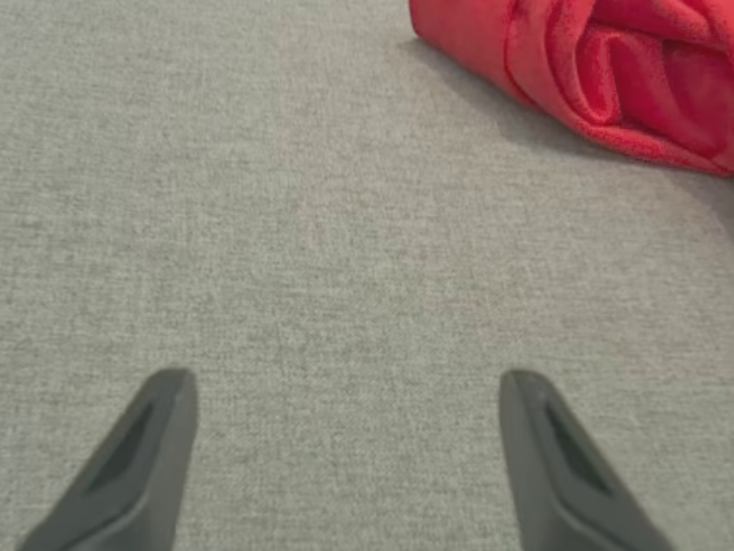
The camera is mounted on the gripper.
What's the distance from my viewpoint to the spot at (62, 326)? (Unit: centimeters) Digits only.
16.5

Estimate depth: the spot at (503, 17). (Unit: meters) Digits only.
0.249

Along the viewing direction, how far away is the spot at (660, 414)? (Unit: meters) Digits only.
0.181

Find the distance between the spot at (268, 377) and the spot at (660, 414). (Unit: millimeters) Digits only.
94

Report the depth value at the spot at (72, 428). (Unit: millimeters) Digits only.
149

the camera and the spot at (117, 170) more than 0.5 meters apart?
No.

